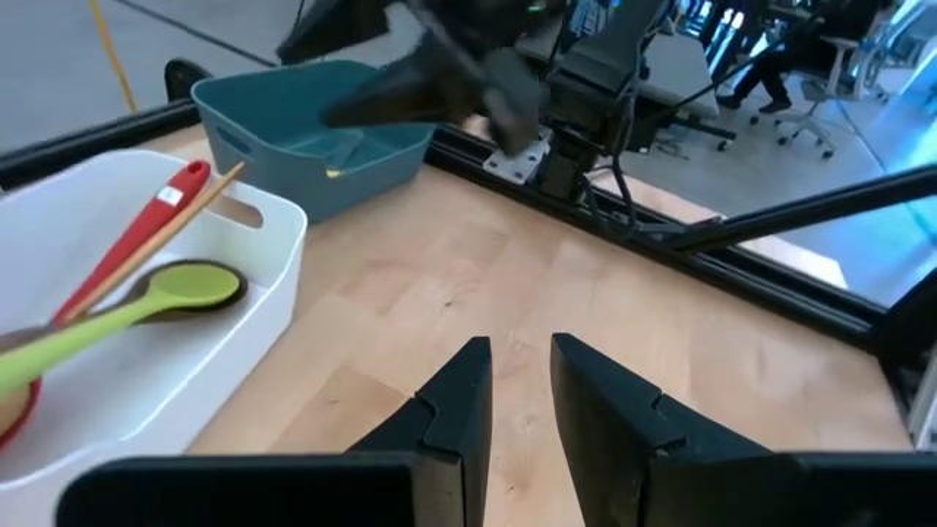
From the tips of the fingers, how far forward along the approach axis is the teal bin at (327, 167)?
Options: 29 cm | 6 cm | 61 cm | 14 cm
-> 29 cm
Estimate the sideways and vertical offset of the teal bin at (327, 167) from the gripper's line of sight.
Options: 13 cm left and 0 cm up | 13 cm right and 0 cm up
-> 13 cm left and 0 cm up
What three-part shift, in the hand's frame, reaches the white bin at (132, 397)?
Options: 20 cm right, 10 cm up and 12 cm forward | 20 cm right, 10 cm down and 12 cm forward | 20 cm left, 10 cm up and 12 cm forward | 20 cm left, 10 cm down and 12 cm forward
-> 20 cm left, 10 cm down and 12 cm forward
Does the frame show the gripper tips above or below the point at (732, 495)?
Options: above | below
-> above
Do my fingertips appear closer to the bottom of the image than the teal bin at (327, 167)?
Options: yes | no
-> yes
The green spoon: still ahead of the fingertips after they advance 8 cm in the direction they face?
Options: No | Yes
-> Yes
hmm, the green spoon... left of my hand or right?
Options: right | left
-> left
